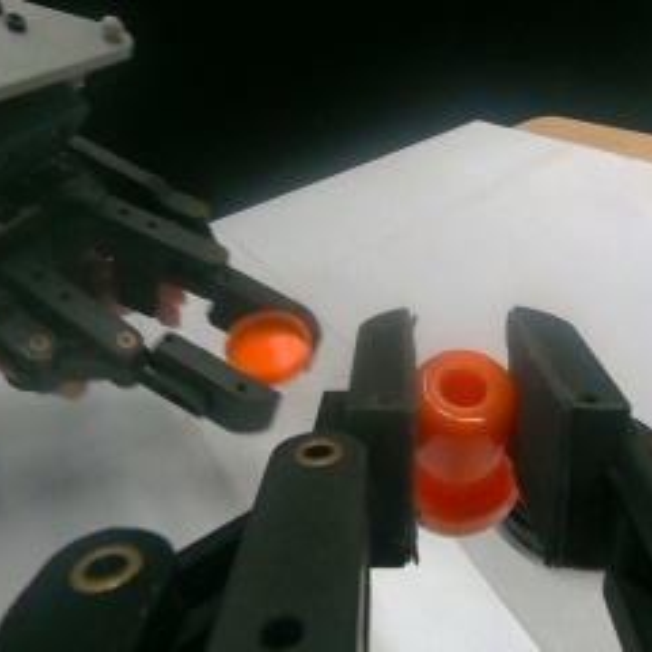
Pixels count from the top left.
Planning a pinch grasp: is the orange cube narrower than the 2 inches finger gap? Orange cube not visible
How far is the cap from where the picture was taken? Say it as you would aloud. Seven inches
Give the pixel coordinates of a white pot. Not in frame
